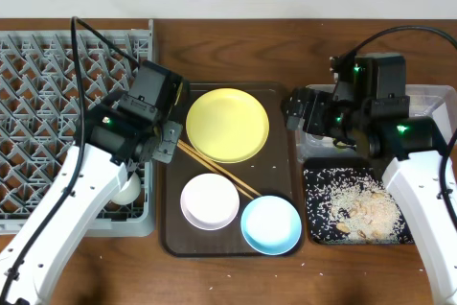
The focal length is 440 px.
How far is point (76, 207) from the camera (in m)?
0.449
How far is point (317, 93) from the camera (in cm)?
66.8
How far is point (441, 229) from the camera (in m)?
0.452
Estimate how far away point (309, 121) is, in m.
0.675
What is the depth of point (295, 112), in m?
0.687
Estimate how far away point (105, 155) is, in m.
0.476
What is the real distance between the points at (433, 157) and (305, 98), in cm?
23.2
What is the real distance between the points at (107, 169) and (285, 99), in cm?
39.2
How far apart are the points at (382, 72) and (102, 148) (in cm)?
35.8
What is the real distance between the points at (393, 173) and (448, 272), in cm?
12.6
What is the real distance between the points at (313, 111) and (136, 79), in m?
0.291
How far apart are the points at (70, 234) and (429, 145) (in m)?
0.416
